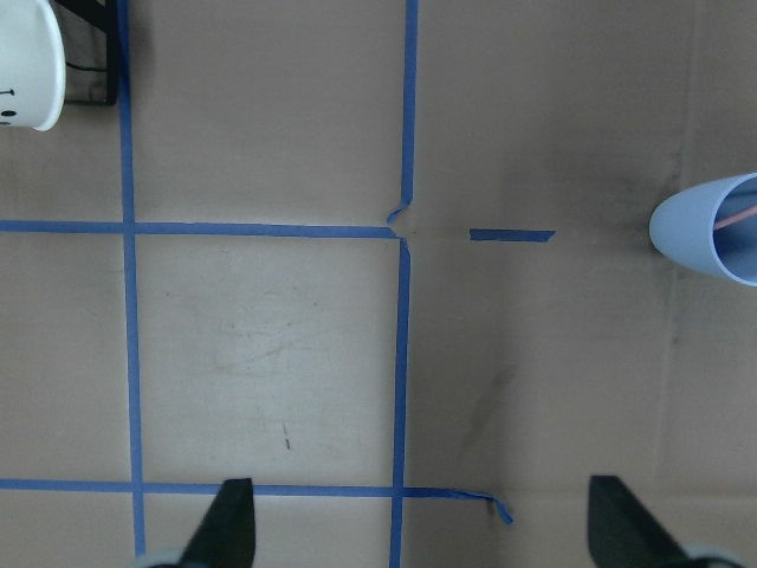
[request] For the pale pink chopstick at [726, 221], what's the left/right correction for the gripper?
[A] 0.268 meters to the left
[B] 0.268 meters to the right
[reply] [B] 0.268 meters to the right
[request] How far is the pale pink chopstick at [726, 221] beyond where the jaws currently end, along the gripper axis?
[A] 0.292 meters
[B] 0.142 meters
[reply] [A] 0.292 meters
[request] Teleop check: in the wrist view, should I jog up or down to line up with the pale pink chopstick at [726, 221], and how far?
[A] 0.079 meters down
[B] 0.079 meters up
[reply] [B] 0.079 meters up
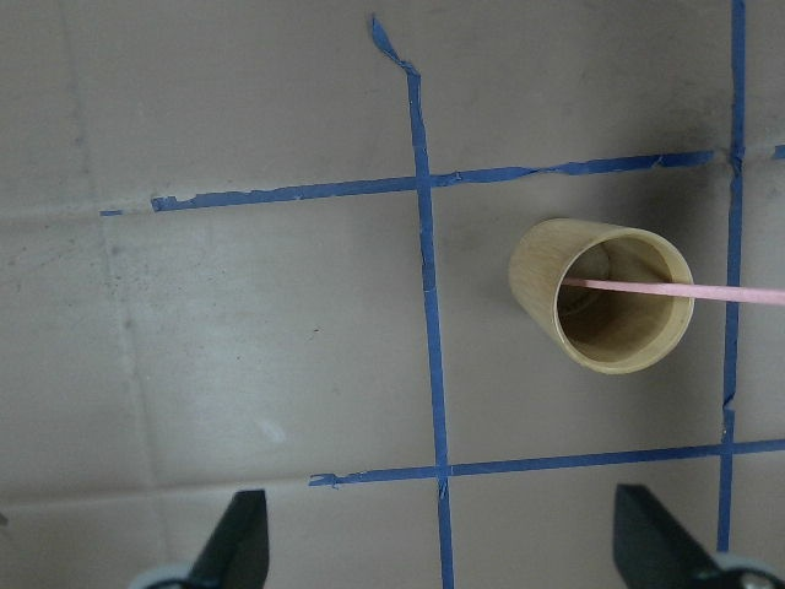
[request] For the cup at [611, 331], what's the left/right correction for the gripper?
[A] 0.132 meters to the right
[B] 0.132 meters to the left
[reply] [A] 0.132 meters to the right
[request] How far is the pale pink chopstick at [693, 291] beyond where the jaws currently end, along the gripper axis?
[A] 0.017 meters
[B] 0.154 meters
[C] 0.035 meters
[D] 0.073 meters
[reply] [B] 0.154 meters
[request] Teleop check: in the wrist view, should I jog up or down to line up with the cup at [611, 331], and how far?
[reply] 0.013 meters up
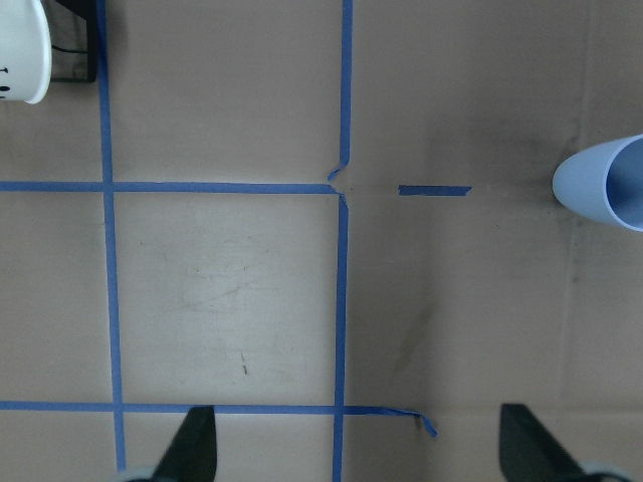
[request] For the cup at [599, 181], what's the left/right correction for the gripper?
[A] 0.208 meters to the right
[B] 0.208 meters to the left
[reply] [A] 0.208 meters to the right
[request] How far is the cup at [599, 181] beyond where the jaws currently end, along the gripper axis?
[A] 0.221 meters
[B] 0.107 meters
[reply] [A] 0.221 meters
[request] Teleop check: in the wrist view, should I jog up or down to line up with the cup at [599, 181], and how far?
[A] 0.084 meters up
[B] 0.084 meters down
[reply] [A] 0.084 meters up
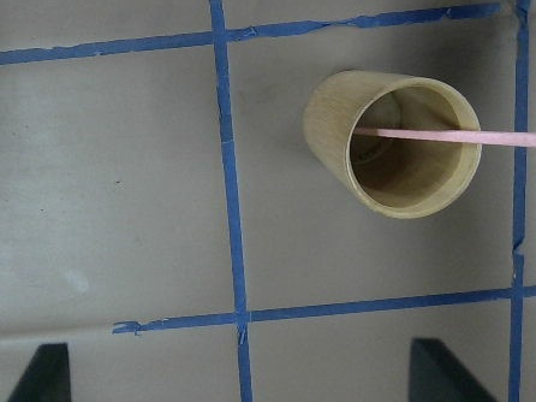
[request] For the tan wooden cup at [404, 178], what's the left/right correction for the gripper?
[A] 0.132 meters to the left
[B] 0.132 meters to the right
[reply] [B] 0.132 meters to the right
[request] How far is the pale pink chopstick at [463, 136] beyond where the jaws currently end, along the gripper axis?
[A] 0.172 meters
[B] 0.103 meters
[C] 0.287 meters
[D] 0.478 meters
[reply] [A] 0.172 meters
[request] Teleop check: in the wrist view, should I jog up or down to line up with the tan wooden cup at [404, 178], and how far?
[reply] 0.019 meters up
